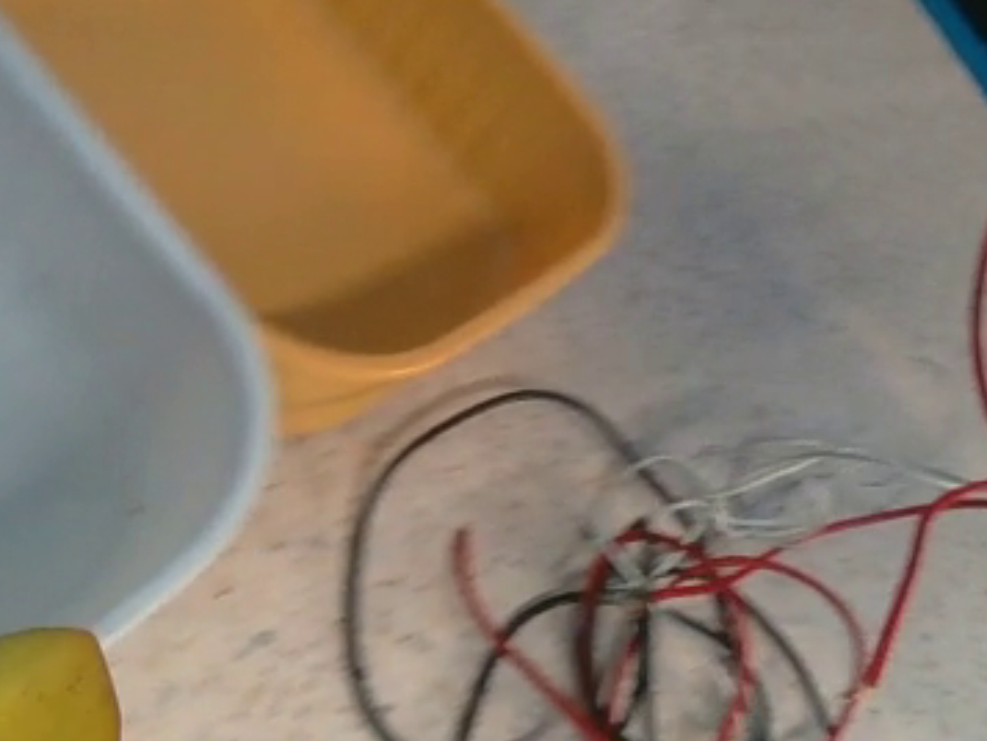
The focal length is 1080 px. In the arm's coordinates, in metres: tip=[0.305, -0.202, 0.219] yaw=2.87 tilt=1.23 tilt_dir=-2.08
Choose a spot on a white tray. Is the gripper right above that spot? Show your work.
White tray: pixel (9, 402)
Spot straight below the gripper: below the picture
Offset right in the picture ≈ -0.064 m
Offset up in the picture ≈ 0.119 m
Picture right, in the arm's axes = (cos(yaw), sin(yaw)) = (cos(2.87), sin(2.87)) = (-0.963, 0.268)
Picture up, in the arm's axes = (-sin(yaw), cos(yaw)) = (-0.268, -0.963)
Move = offset right × picture right + offset up × picture up = -0.064 × (-0.963, 0.268) + 0.119 × (-0.268, -0.963) = (0.030, -0.132) m
New position = tip + move = (0.305, -0.202) + (0.030, -0.132) = (0.335, -0.334) m
Distance to move = √(0.030² + (-0.132)²) = 0.135 m
Lined up (within 0.02 m)? 0.135 ≥ 0.02, so no
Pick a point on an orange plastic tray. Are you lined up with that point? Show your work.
Orange plastic tray: pixel (396, 178)
Spot straight below the gripper: below the picture
Offset right in the picture ≈ 0.021 m
Offset up in the picture ≈ 0.248 m
Picture right, in the arm's axes = (cos(yaw), sin(yaw)) = (cos(2.87), sin(2.87)) = (-0.963, 0.268)
Picture up, in the arm's axes = (-sin(yaw), cos(yaw)) = (-0.268, -0.963)
Move = offset right × picture right + offset up × picture up = 0.021 × (-0.963, 0.268) + 0.248 × (-0.268, -0.963) = (-0.087, -0.233) m
New position = tip + move = (0.305, -0.202) + (-0.087, -0.233) = (0.218, -0.435) m
Distance to move = √((-0.087)² + (-0.233)²) = 0.249 m
Lined up (within 0.02 m)? 0.249 ≥ 0.02, so no
